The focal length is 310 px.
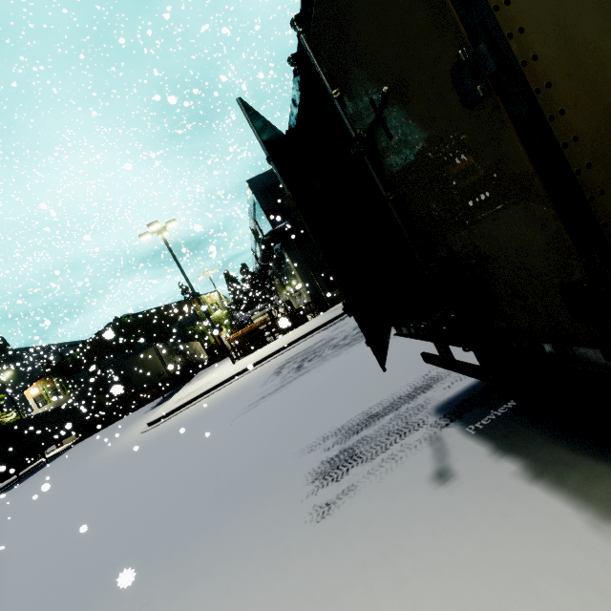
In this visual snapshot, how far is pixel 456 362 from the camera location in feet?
10.1

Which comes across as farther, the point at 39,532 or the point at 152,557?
the point at 39,532

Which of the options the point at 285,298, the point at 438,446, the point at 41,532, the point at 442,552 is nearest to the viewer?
the point at 442,552

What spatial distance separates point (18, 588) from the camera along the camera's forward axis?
5395mm

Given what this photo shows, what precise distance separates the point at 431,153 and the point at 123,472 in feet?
37.9

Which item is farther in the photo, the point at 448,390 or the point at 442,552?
the point at 448,390

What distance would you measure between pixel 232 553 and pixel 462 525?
2488 millimetres

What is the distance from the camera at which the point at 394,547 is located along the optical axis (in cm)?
246

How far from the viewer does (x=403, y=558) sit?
2330mm

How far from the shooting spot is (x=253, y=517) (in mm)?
3785

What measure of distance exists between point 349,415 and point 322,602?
2.81 m

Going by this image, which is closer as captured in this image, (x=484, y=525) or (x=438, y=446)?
(x=484, y=525)

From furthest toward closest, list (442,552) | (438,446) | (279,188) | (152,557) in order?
(279,188) → (152,557) → (438,446) → (442,552)

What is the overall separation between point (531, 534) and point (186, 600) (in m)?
3.24

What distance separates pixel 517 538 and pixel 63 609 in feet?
18.4

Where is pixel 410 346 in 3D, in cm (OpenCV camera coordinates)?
(231, 90, 675)

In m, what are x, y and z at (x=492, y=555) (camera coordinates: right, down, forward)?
(1.25, 1.67, 2.04)

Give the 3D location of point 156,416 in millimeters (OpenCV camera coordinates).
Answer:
(-7527, 5603, 15391)

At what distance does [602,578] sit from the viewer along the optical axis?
1.67 metres

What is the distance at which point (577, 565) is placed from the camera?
177 cm

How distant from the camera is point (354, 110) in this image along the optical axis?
2275 mm

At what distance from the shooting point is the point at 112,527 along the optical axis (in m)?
5.81

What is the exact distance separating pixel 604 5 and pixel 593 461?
277 centimetres
